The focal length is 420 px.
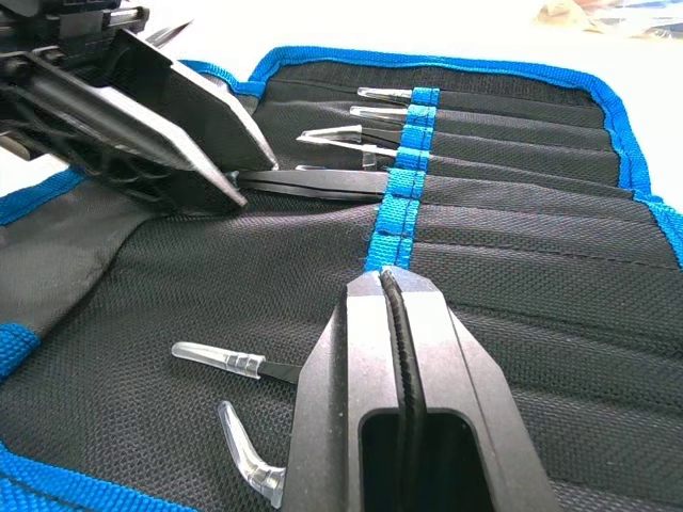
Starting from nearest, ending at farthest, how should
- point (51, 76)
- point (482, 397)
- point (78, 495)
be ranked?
point (482, 397) → point (78, 495) → point (51, 76)

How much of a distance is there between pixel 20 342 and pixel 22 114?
2.56 inches

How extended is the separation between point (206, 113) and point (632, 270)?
143 millimetres

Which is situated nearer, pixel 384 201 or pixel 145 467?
pixel 145 467

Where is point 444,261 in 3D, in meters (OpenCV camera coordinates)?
(0.029, 0.002, 0.118)

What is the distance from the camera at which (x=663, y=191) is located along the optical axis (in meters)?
0.15

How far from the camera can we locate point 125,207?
146 millimetres

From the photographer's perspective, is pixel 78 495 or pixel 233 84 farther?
pixel 233 84

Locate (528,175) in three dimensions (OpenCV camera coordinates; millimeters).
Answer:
(70, -29, 157)

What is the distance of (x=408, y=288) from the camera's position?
0.08 meters

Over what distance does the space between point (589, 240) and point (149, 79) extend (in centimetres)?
15.4

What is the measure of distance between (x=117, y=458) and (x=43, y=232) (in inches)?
3.61

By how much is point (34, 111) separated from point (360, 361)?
0.12 metres

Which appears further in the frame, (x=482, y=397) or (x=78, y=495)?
(x=78, y=495)

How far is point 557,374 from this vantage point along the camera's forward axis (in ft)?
0.32

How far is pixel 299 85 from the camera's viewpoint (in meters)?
0.21

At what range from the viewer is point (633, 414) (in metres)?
0.09

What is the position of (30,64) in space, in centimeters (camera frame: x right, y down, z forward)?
(-8.6, -5.2, 11.4)

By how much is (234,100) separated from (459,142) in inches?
3.54

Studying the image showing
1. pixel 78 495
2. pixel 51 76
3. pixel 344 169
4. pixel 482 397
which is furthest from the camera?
pixel 344 169

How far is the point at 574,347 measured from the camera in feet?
0.33

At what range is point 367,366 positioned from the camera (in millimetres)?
63

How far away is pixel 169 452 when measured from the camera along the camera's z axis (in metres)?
0.09
